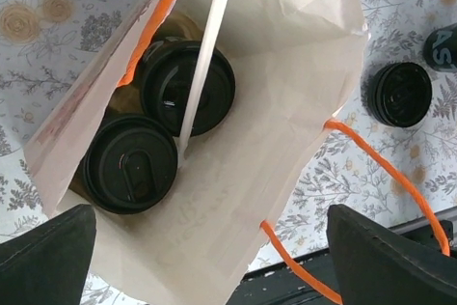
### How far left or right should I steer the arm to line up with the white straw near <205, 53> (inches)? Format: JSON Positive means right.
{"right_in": -0.3}

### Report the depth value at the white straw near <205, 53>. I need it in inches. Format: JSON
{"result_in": 12.4}

